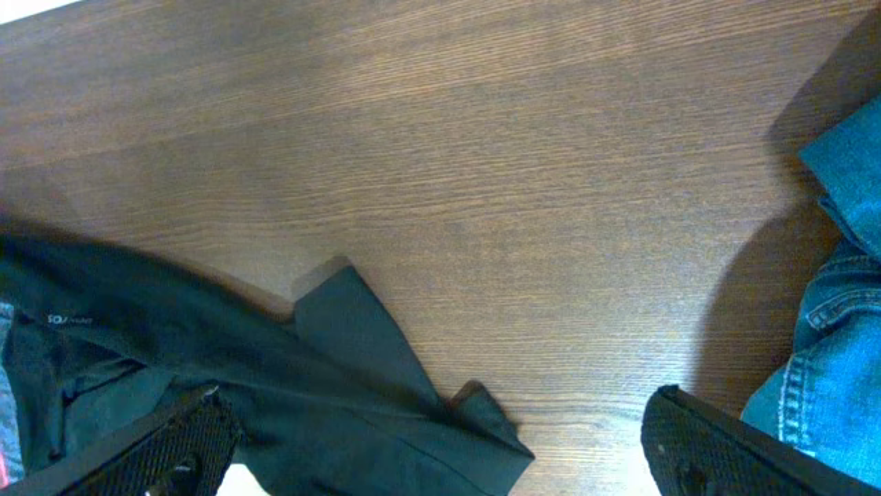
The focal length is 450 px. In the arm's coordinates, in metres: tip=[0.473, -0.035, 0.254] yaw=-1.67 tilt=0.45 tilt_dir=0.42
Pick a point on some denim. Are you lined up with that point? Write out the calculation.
Denim: at (815, 405)
Spot straight below the gripper: (516, 277)
Offset right in the image ≈ 0.173 m
Offset up in the image ≈ -0.059 m
Image right, in the arm's axes = (cos(yaw), sin(yaw)) = (cos(-1.67), sin(-1.67)) = (-0.099, -0.995)
Image up, in the arm's axes = (-sin(yaw), cos(yaw)) = (0.995, -0.099)
Move = offset right × image right + offset up × image up = 0.173 × (-0.099, -0.995) + (-0.059) × (0.995, -0.099) = (-0.076, -0.166) m
Target = tip + move = (0.473, -0.035) + (-0.076, -0.166) = (0.397, -0.201) m
Length of the move = √((-0.076)² + (-0.166)²) = 0.183 m
Lined up (within 0.02 m)? 0.183 ≥ 0.02, so no
